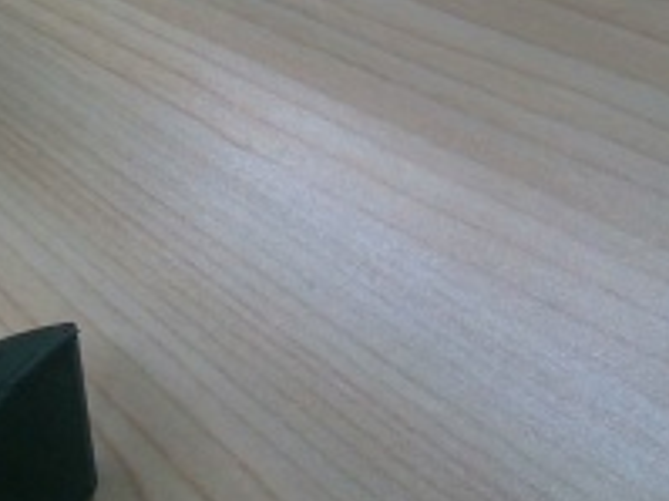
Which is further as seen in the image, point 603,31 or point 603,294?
point 603,31

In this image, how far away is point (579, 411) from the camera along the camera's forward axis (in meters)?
0.084

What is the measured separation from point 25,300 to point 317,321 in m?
0.038

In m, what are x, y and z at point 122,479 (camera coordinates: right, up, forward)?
(-0.024, -0.026, 0.083)

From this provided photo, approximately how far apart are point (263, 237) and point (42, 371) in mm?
39

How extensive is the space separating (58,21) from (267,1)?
3.4cm

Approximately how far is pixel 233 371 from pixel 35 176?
0.043 metres

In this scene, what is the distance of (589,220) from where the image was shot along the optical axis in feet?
0.320

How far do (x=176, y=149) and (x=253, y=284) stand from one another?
2.5cm

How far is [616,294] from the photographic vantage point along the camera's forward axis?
92 millimetres

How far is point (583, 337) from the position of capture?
0.291 feet

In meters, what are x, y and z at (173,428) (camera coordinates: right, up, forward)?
(-0.019, -0.021, 0.086)

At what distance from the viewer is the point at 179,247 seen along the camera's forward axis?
9.9 cm

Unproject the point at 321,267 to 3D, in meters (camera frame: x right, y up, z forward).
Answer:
(-0.002, -0.002, 0.096)

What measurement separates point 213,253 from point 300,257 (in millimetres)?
12

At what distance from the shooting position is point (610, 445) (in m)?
0.082

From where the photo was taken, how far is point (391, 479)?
0.266 feet

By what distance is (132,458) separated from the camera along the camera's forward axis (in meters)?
0.084

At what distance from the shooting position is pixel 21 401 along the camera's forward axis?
0.063 meters

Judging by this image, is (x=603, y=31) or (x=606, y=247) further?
(x=603, y=31)

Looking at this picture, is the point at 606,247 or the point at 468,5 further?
the point at 468,5
